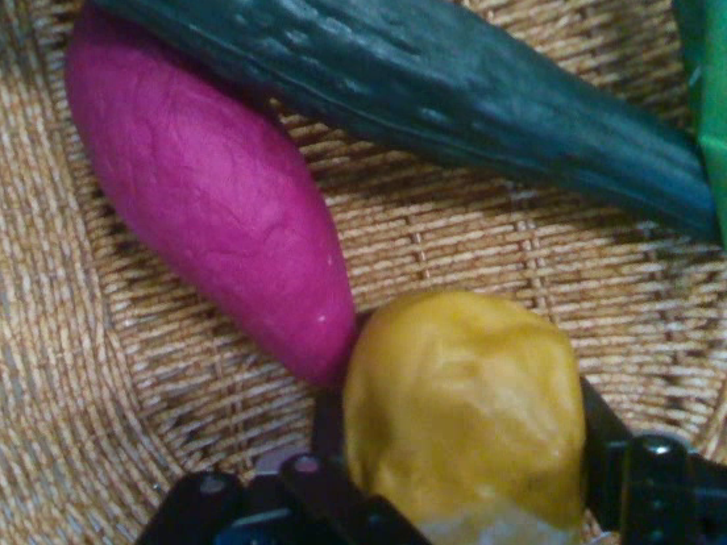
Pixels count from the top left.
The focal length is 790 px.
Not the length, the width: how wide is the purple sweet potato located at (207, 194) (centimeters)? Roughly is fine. 4 centimeters
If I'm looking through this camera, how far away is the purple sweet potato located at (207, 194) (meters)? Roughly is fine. 0.17 meters
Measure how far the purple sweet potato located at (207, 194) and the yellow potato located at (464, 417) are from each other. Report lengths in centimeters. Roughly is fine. 7 centimeters
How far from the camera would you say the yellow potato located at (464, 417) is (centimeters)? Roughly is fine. 16 centimeters
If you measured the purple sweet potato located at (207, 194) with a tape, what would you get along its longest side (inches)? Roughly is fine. 3 inches
